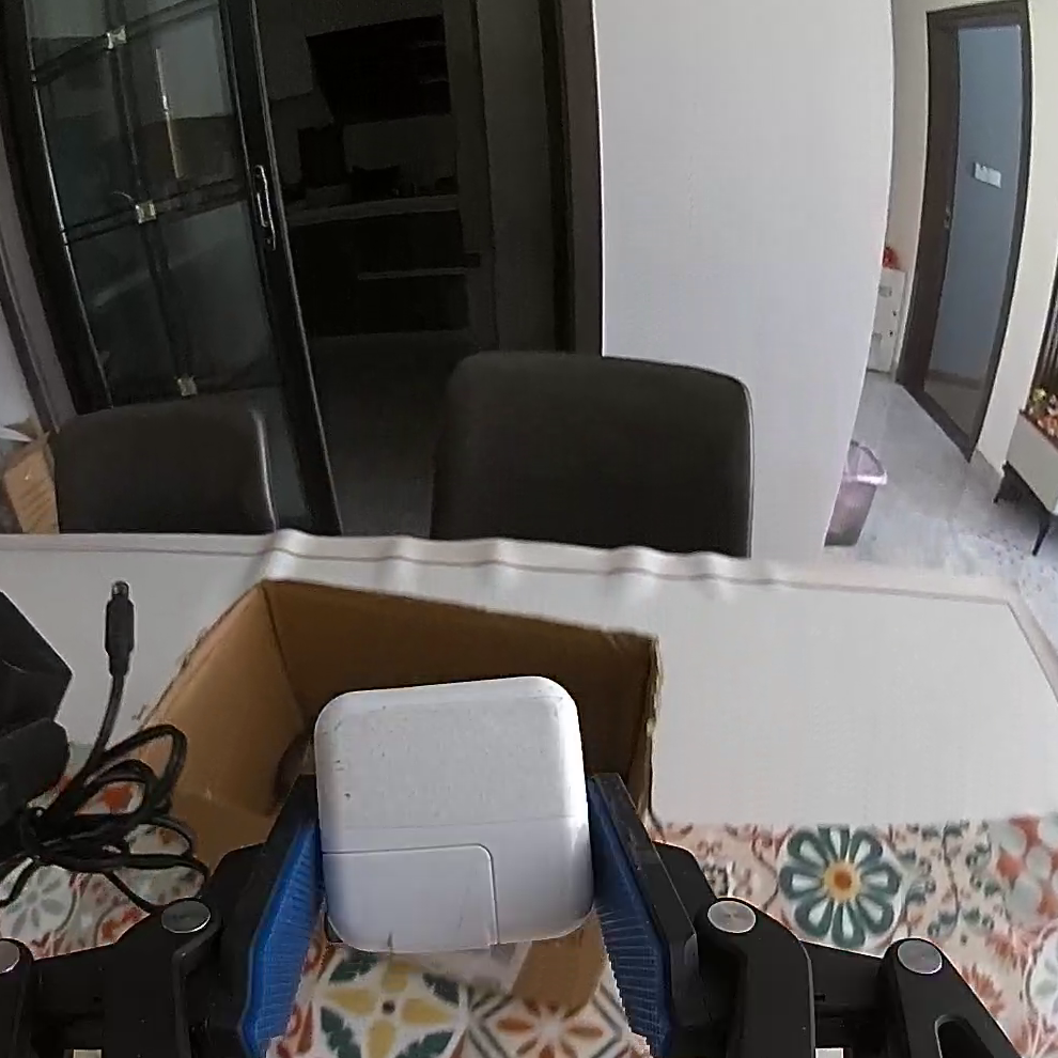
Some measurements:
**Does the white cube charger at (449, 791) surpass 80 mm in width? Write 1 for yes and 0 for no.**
0

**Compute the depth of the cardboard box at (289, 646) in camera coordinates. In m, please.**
The camera is 0.418 m from the cardboard box at (289, 646).

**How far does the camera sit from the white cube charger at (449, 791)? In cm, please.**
About 10.1 cm from the camera.

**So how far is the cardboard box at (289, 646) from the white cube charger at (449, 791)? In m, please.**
I get 0.335 m.

